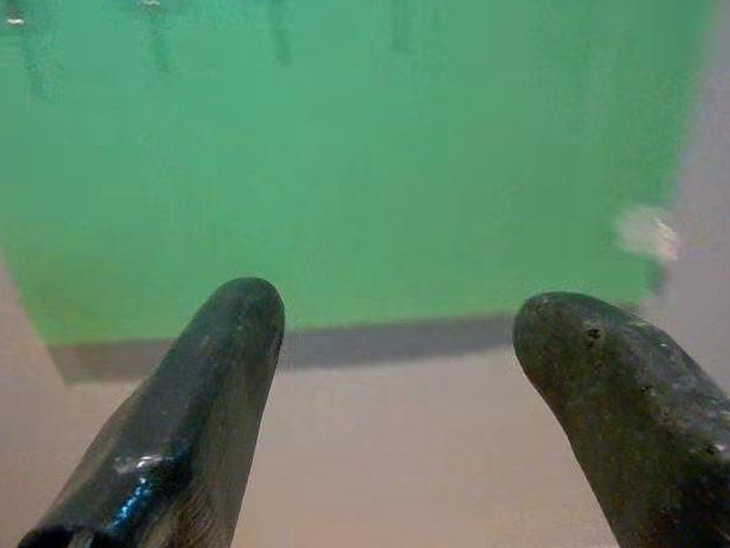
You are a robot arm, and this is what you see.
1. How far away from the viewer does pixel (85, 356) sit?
0.503 m.
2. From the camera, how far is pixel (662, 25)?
0.353 m.
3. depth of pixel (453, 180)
0.411 m.
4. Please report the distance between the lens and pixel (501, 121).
0.388 m.
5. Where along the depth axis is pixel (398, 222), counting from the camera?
0.430 m.
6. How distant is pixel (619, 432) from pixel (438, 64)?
0.352 m.
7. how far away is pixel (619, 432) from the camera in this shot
0.071 m.
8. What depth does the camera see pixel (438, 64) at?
0.370 m.
